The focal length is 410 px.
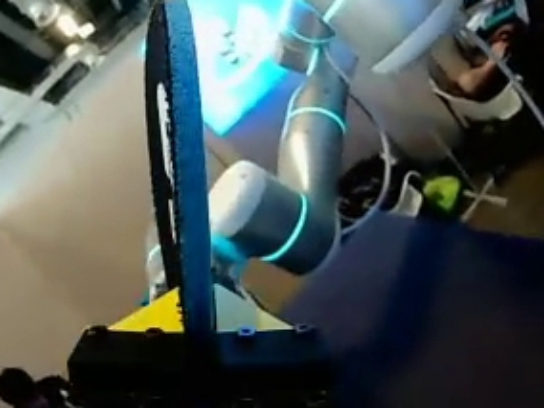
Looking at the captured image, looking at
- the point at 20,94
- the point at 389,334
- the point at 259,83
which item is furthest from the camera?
the point at 20,94

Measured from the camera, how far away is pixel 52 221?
234.3 centimetres

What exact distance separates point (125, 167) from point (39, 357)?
1359 mm

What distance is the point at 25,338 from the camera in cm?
212.9

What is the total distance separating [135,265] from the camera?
2.423 meters

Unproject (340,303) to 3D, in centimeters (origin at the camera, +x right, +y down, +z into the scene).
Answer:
(15.5, 22.5, 88.5)

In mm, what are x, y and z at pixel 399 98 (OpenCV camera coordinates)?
(717, -551, 2114)

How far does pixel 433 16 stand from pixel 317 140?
0.291 meters

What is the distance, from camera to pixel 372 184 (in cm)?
171.1

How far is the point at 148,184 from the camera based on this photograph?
90.88 inches

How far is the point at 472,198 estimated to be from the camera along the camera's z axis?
205.3 cm

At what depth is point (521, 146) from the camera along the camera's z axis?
192.0 centimetres

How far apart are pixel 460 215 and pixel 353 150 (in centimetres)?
71.1

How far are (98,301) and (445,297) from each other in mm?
2358

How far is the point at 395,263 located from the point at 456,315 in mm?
266

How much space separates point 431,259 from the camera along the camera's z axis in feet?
2.455

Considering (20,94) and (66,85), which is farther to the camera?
(66,85)

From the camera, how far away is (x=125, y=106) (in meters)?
2.212

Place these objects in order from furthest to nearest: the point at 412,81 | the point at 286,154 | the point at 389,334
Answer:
the point at 412,81 → the point at 389,334 → the point at 286,154

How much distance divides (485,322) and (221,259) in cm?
39.4

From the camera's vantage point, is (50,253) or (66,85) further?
(66,85)

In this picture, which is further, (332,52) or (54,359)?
(54,359)

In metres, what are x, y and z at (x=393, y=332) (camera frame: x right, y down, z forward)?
(0.218, 0.231, 0.675)
